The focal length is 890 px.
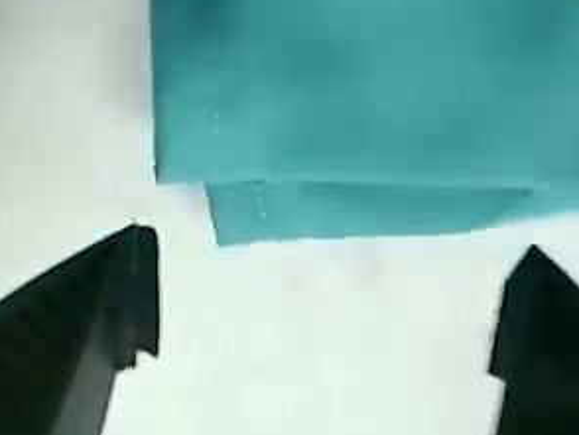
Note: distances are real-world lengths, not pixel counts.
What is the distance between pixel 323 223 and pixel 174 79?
0.040 meters

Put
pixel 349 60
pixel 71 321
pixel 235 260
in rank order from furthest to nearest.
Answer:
pixel 235 260 > pixel 349 60 > pixel 71 321

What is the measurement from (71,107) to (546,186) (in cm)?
8.3

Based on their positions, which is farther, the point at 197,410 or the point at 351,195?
the point at 197,410

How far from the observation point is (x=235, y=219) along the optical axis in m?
0.163

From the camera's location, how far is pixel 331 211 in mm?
163

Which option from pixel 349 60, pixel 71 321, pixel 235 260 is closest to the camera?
pixel 71 321

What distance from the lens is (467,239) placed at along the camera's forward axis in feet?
0.550

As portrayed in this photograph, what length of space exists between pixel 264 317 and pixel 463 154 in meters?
0.052

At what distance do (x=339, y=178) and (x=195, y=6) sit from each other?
0.129ft

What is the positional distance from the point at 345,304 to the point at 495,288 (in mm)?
28

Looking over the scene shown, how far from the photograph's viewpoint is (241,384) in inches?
7.38

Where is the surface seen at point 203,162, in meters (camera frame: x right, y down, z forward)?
(-0.015, -0.009, 0.153)

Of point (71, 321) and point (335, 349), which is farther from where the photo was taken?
point (335, 349)

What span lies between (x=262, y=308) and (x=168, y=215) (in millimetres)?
28

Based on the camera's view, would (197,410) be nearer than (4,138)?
No

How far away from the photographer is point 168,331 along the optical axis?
0.180 m

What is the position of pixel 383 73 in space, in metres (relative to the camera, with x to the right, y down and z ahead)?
(0.015, -0.024, 0.147)

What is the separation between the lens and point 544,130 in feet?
0.498

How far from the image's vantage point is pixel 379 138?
0.152 m

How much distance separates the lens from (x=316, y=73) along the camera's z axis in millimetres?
146

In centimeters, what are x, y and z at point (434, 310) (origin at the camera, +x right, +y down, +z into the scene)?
(2.8, 1.8, 17.7)

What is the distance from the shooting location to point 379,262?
171 mm
